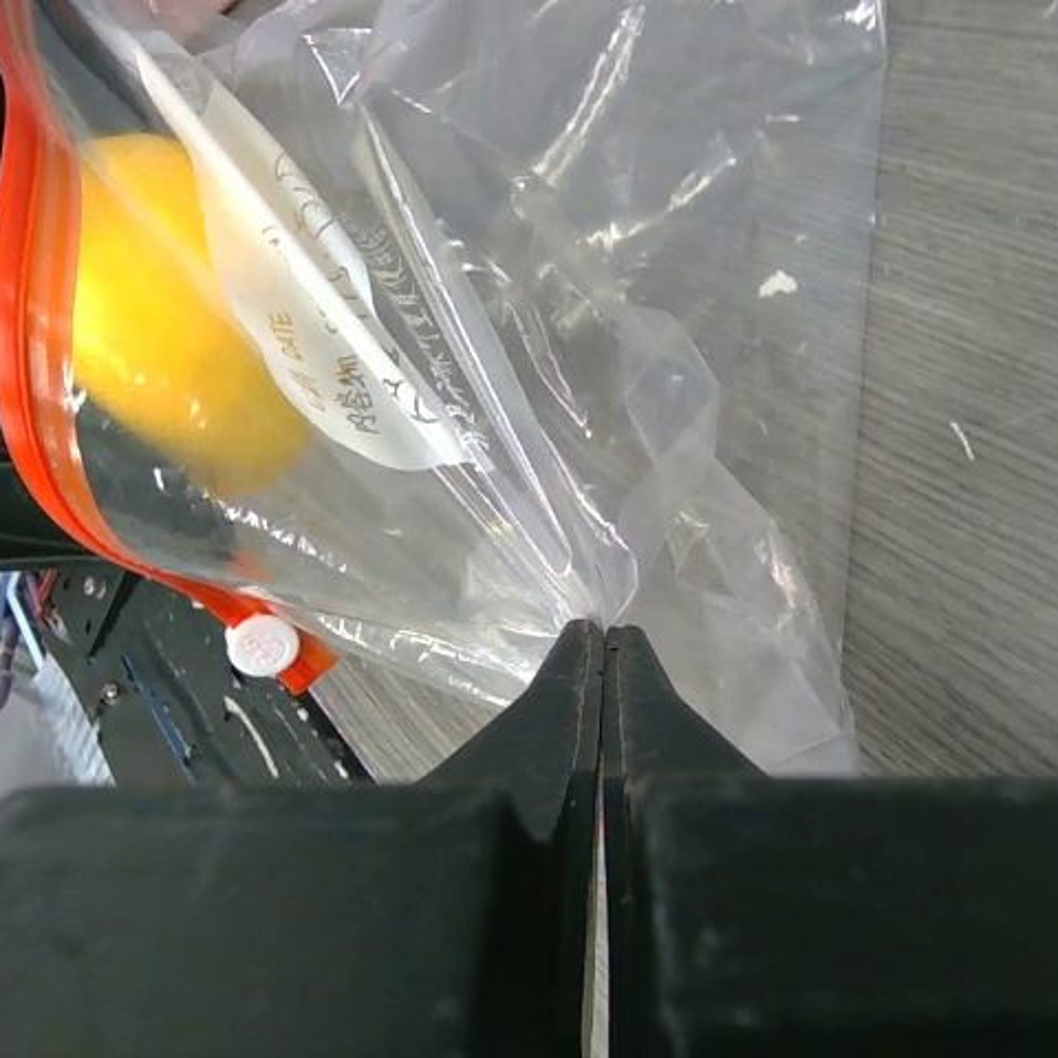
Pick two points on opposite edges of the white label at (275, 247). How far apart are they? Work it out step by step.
True span: about 2.5 cm
Edge pixels: (218, 279), (331, 218)
Span in pixels = sqrt((331 - 218)^2 + (279 - 218)^2) = 128 px
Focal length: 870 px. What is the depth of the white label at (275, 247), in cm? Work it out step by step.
Depth = focal length * true span / span in pixels = 870 * 2.5 / 128 = 17.0 cm
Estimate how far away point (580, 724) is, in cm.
9.7
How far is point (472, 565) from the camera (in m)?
0.166
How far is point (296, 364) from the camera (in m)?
0.168
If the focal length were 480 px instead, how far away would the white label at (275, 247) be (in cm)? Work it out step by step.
Depth = focal length * true span / span in pixels = 480 * 2.5 / 128 = 9.4 cm
